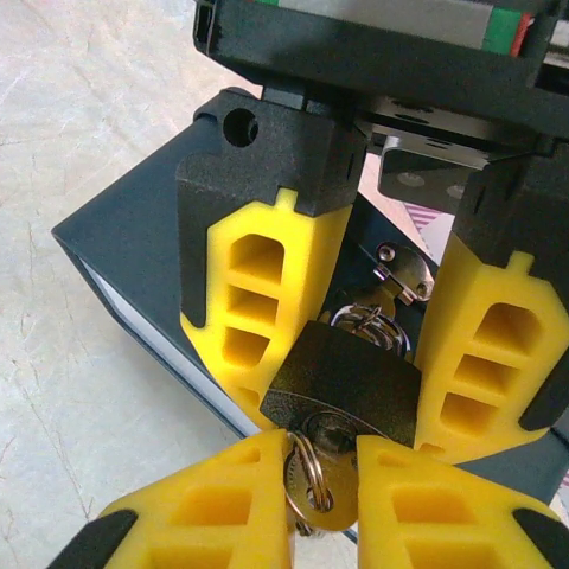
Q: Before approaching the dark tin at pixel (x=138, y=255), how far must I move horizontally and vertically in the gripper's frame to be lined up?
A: 2.1 inches left, 0.8 inches up
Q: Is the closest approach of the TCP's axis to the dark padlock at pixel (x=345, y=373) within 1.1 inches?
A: yes
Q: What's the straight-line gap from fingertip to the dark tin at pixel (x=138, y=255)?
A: 3.2 inches
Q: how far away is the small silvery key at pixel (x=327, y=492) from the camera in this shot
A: 3.4 inches
